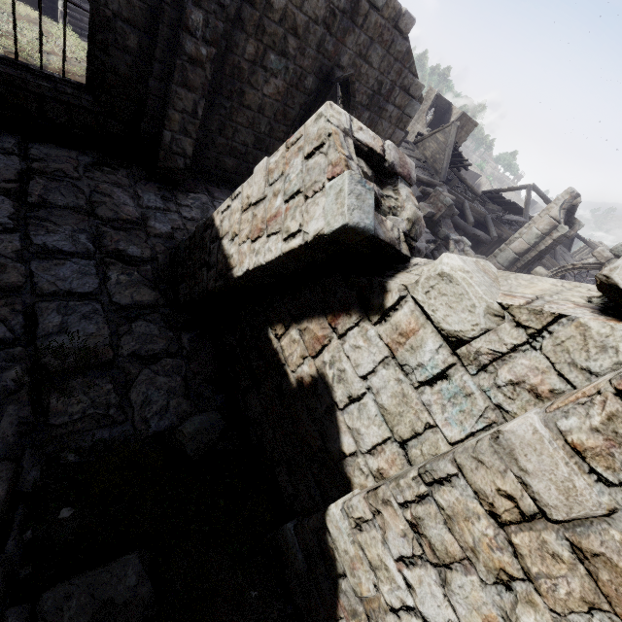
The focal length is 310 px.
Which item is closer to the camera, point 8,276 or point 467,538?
point 467,538

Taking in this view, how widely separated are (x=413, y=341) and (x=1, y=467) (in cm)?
419

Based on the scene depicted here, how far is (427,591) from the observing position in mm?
2266

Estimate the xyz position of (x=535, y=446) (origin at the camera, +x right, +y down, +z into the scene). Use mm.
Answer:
(1229, 744, 1706)

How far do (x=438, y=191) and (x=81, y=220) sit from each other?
53.0ft

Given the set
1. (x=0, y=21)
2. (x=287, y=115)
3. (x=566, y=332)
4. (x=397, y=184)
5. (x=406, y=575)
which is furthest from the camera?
(x=0, y=21)

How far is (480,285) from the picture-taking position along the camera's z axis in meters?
2.21

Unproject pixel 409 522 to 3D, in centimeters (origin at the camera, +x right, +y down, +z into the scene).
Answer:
(75, 160, 235)

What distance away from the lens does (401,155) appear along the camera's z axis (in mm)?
3469

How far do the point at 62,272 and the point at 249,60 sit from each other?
649 centimetres

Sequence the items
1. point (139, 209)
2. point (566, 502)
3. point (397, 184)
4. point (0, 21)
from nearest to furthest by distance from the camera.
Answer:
point (566, 502)
point (397, 184)
point (139, 209)
point (0, 21)

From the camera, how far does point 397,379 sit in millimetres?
2771

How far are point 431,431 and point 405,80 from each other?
36.7ft

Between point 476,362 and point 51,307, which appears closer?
point 476,362

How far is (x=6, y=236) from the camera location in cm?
503

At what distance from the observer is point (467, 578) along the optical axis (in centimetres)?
204

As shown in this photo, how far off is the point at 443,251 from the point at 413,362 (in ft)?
31.9

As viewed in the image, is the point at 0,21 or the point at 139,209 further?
the point at 0,21

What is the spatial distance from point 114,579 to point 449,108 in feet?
189

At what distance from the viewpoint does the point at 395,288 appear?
2.74 meters

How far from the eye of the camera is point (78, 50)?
46.0ft

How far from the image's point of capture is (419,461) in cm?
265

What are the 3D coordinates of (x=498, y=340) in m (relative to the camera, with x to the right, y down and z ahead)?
(1.29, 0.20, 2.15)
